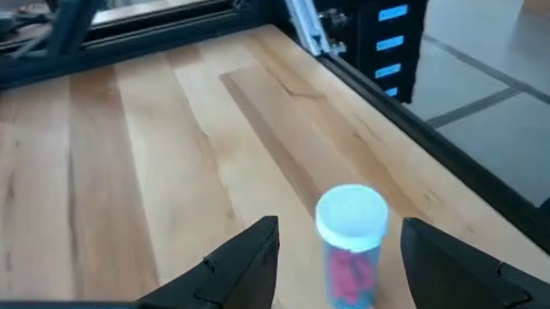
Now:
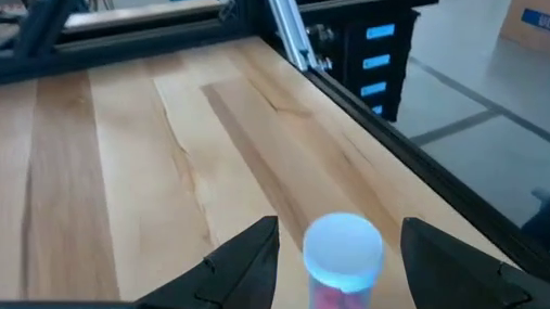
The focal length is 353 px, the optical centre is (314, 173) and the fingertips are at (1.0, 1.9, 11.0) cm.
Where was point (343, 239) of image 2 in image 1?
[352, 207]
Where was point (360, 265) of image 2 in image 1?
[368, 228]
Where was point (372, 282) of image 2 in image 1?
[380, 242]
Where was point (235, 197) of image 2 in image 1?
[255, 177]
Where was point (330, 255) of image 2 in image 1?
[340, 221]
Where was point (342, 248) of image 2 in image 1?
[350, 214]
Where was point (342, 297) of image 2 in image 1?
[353, 260]
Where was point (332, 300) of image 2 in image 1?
[344, 263]
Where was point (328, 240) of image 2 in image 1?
[338, 208]
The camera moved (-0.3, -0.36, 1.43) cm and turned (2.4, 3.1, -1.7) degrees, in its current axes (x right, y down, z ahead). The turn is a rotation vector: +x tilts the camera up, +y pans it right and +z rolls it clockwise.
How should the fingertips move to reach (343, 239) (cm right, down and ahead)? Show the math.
Same point in image 1: (352, 207)
Lens distortion: small
With the camera's turn undone = (352, 207) rotated by (-2.4, -3.1, 1.7) degrees = (332, 223)
Parallax in y = 223 - 239 = -16 px
Pixels from centre = 223 - 173 = 50 px
Depth = (focal length * move down - pixels from centre * move ahead) / parallax = (353 * (-0.36) - 50 * 1.43) / (-16) = (-127.08 - 71.5) / (-16) = -198.58 / (-16) = 12.4 cm
Right of the camera = (x - centre x) * depth / focal length = (343 - 314) * 12.4 / 353 = 1.0 cm
Down from the camera = (y - centre y) * depth / focal length = (239 - 173) * 12.4 / 353 = 2.3 cm
Offset = (right, down, depth) - fingertips = (1.0, 2.3, 12.4) - (1.0, 1.9, 11.0) = (0.0, 0.4, 1.4) cm
Between the fingers? maybe
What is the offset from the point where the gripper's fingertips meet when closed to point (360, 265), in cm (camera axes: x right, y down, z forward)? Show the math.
Same point in image 1: (368, 228)
Lens distortion: small
With the camera's turn undone = (368, 228) rotated by (-2.4, -3.1, 1.7) degrees = (347, 244)
Parallax in y = 244 - 265 = -21 px
Pixels from centre = 244 - 173 = 71 px
Depth = (focal length * move down - pixels from centre * move ahead) / parallax = (353 * (-0.36) - 71 * 1.43) / (-21) = (-127.08 - 101.53) / (-21) = -228.61 / (-21) = 10.9 cm
Right of the camera = (x - centre x) * depth / focal length = (360 - 314) * 10.9 / 353 = 1.4 cm
Down from the camera = (y - centre y) * depth / focal length = (265 - 173) * 10.9 / 353 = 2.8 cm
Offset = (right, down, depth) - fingertips = (1.4, 2.8, 10.9) - (1.0, 1.9, 11.0) = (0.4, 0.9, -0.1) cm
Between the fingers? yes
